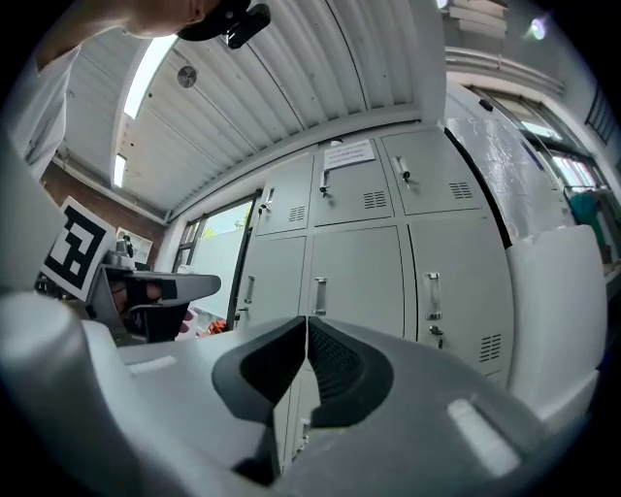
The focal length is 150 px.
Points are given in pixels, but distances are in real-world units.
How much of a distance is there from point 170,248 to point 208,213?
4.475 feet

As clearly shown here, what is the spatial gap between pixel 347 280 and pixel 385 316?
13.6 centimetres

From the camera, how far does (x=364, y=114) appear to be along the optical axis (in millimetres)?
1126

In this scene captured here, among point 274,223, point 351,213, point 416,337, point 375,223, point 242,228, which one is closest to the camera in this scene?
point 416,337

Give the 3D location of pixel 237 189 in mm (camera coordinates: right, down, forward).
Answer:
(-1085, -858, 2062)

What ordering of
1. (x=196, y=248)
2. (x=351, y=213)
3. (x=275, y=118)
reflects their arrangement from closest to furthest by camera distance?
(x=351, y=213) → (x=275, y=118) → (x=196, y=248)

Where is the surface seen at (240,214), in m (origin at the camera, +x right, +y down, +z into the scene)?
(-1.100, -0.511, 2.246)

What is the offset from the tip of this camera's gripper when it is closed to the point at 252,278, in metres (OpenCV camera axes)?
(-0.208, 0.075, 0.442)

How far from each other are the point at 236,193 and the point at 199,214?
4.781ft

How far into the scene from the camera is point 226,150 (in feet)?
5.57

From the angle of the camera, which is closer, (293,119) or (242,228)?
(293,119)

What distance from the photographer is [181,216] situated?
2.99m

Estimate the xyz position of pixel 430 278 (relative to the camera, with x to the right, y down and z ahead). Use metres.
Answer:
(0.300, 0.080, 0.294)

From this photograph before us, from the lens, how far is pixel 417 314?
0.921ft

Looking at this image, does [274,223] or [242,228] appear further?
[242,228]

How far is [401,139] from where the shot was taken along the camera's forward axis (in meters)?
0.47

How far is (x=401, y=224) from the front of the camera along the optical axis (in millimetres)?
375

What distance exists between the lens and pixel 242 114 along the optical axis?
122.7 cm

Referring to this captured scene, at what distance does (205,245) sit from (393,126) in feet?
10.76

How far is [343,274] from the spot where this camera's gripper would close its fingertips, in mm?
316

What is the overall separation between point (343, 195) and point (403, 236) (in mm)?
247

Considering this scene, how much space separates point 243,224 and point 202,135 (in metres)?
1.39

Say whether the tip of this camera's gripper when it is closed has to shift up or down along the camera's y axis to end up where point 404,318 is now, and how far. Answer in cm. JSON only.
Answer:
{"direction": "down", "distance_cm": 12.3}

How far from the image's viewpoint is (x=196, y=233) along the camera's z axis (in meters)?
2.71

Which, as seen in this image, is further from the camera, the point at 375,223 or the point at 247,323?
the point at 247,323

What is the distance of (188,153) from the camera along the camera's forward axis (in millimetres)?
1661

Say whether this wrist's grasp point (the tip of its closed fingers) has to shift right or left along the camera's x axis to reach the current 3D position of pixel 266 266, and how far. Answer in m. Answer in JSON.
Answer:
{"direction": "left", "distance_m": 0.149}
